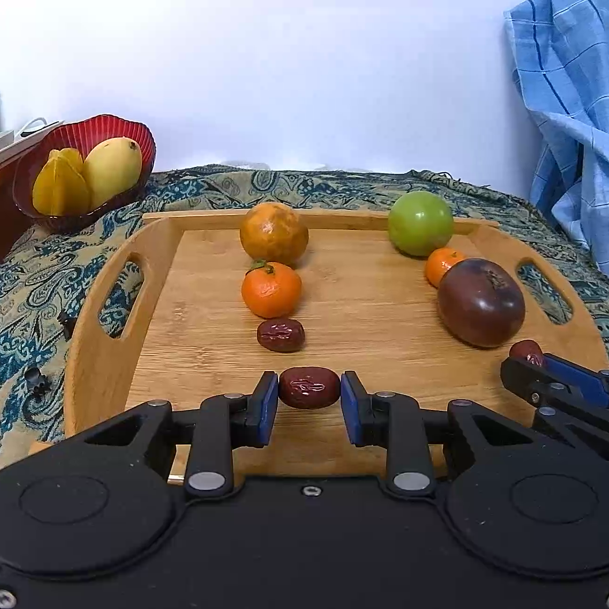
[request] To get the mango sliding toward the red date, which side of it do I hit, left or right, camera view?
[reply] Left.
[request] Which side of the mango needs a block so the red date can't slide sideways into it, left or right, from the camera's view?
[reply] Right.
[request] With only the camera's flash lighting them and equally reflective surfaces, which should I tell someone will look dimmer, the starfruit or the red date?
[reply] The starfruit.
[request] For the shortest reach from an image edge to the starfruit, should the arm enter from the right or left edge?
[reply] Left.
